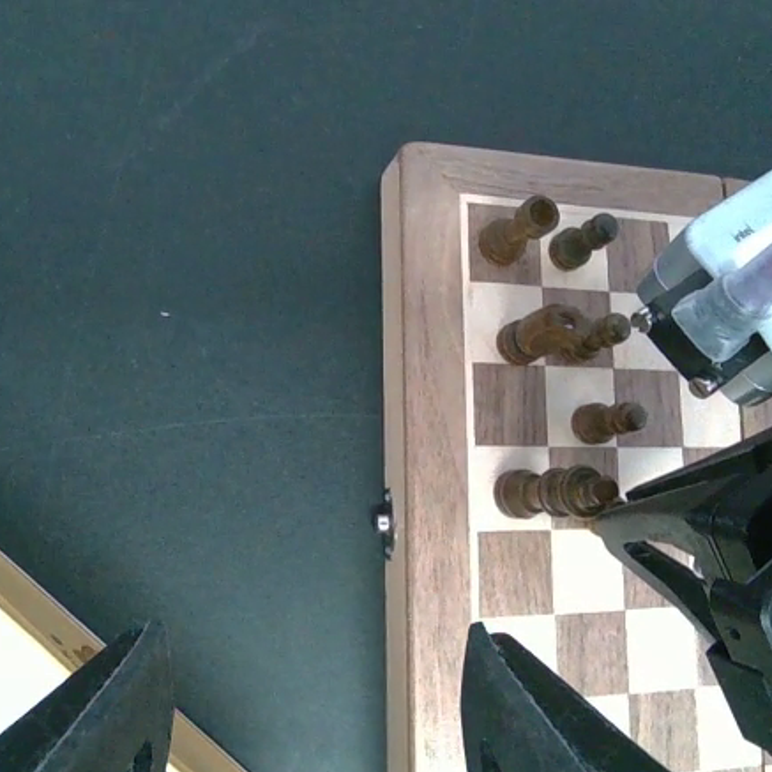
Q1. Along the line the hand is pointing, how far ahead of the fingertips does the dark pawn at pixel 569,248 lie?
A1. about 0.191 m

Q2. The board at pixel 467,416: still ahead of the fingertips after they advance 0.26 m in the direction they face?
A2. nope

Q3. What side-to-side motion aligns the claw with the corner square at pixel 511,414?
A3. right by 0.069 m

Q4. Check whether the end effector's approach axis comes within 0.04 m of the board at pixel 467,416.
A4. nope

Q5. Along the approach axis only, how far from the fingertips to the corner square at pixel 511,414?
A5. about 0.162 m

Q6. gripper has to go right for the dark pawn at pixel 569,248?
A6. yep

Q7. In this camera frame, is the dark pawn at pixel 569,248 above or below where the gripper is pointing, i.e. should it move up or down?
A7. up

